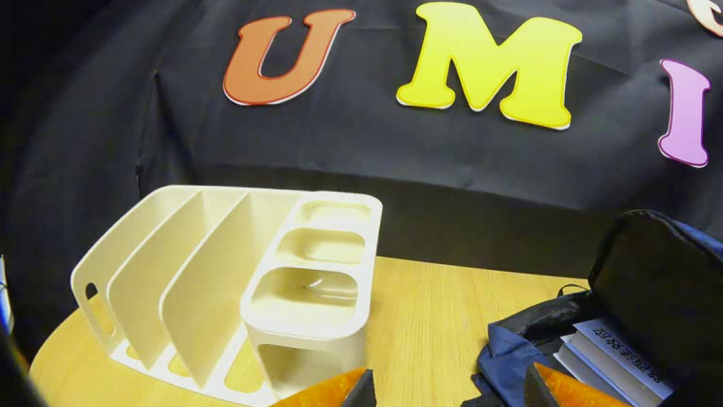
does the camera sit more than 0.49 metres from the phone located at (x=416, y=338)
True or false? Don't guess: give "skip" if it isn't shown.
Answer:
skip
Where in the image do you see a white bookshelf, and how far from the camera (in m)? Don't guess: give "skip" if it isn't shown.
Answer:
(x=225, y=285), 0.33 metres
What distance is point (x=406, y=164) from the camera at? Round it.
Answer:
0.57 metres
